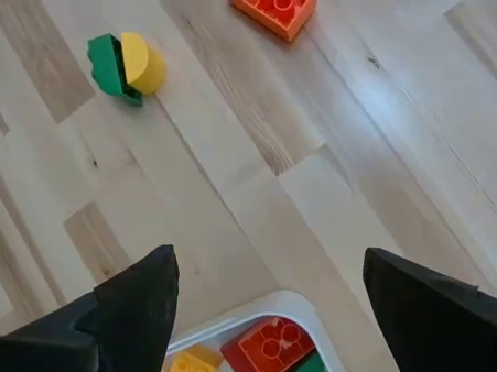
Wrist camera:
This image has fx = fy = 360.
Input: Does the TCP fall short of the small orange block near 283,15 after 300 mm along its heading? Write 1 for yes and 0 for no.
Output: 0
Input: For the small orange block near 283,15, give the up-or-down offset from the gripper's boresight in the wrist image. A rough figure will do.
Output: 89 mm up
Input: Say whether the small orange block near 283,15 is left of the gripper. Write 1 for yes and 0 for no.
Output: 0
